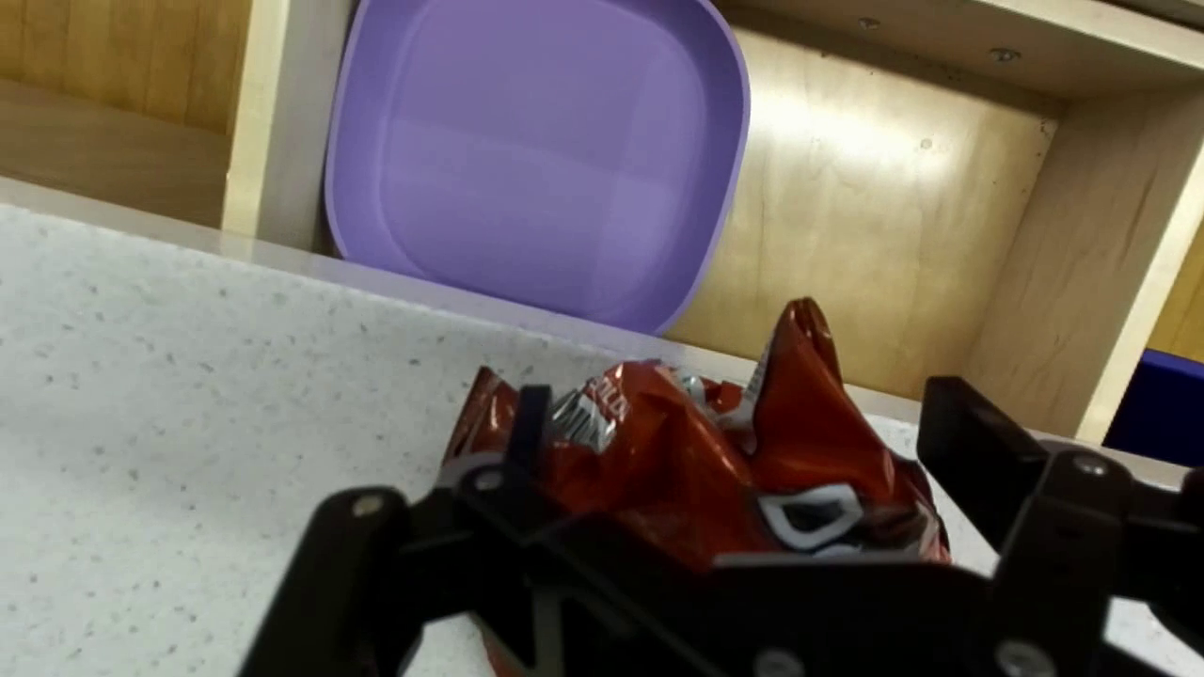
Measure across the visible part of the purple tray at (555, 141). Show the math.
Actual size ≈ 18.5 cm
Edges: (336, 89), (735, 180)
Size in the image = √((735 − 336)² + (180 − 89)²) = 409 px
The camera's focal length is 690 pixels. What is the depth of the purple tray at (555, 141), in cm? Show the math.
Depth = focal length × actual size / size in the image = 690 × 18.5 / 409 = 31.2 cm
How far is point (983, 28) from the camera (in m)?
0.276
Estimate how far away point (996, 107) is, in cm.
34.5
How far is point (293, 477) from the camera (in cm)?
21.3
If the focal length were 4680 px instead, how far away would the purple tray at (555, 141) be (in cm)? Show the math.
Depth = focal length × actual size / size in the image = 4680 × 18.5 / 409 = 211.7 cm
